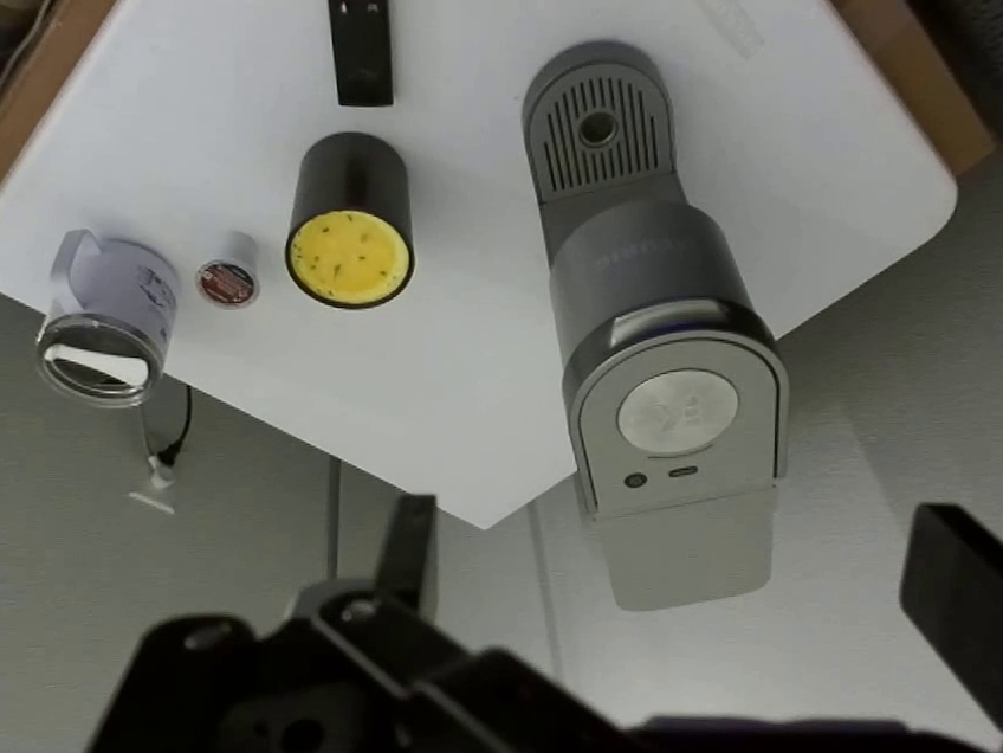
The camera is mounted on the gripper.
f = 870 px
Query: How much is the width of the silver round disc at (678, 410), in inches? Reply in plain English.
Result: In reality, the silver round disc at (678, 410) is 2.4 inches wide.
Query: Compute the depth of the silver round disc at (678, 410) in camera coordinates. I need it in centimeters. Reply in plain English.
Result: Looking through the camera, the silver round disc at (678, 410) is about 44.2 centimeters away.
